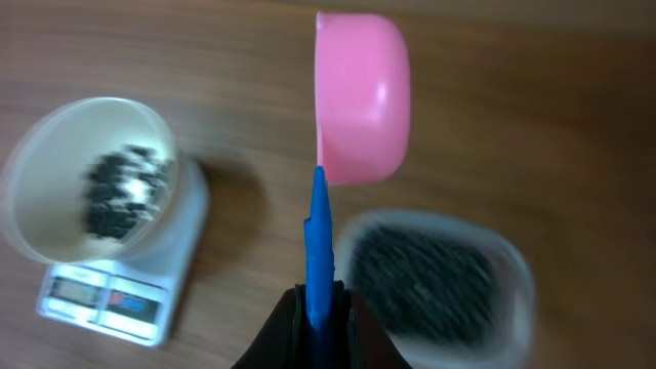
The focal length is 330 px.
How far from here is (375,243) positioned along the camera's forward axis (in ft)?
0.99

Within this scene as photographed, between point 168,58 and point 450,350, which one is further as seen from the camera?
point 168,58

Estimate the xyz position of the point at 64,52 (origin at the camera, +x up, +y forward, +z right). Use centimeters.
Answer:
(19.9, 50.0, -39.6)

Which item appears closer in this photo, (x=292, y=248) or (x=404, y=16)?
(x=292, y=248)

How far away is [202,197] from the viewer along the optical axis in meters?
0.38

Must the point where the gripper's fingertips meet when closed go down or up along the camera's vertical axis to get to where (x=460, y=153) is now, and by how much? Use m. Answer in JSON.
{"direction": "up", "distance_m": 0.070}

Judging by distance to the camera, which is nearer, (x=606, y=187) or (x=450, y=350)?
(x=450, y=350)

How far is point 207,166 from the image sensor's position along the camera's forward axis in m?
0.41

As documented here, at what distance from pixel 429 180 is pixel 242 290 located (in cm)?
24.3

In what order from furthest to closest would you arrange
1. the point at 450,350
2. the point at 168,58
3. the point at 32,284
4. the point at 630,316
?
1. the point at 168,58
2. the point at 32,284
3. the point at 630,316
4. the point at 450,350

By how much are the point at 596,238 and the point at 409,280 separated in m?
0.21

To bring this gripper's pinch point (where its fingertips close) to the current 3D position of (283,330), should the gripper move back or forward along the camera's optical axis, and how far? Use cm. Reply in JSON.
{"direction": "back", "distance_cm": 2.6}

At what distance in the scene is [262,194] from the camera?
39.6 cm

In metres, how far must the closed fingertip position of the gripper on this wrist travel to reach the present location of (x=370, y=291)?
0.22

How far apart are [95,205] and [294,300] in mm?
378

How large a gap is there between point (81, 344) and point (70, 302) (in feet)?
0.16

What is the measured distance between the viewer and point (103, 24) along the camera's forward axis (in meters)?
0.51

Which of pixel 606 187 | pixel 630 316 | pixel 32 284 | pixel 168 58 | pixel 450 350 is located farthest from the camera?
pixel 168 58

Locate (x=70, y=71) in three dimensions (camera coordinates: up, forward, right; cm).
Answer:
(16.7, 48.7, -37.7)

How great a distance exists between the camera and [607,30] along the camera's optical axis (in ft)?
1.35

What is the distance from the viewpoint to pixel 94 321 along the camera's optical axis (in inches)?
14.02

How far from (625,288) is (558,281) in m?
0.06

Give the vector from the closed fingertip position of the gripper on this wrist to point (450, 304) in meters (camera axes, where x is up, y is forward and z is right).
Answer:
(-0.076, 0.207, 0.115)

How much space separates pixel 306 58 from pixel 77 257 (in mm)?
345

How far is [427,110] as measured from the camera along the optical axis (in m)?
0.41

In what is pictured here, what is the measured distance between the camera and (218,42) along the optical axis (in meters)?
0.47

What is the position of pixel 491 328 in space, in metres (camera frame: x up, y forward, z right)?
(-0.129, 0.293, 0.148)
